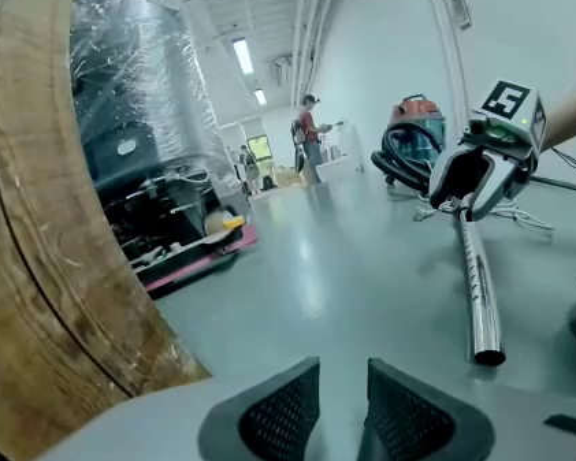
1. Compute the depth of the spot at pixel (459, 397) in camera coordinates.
10.2 cm
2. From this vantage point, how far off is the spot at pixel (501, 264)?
21.8 cm
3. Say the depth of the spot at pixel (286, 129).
551.5 cm
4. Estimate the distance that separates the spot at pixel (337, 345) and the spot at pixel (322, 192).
123.5 cm
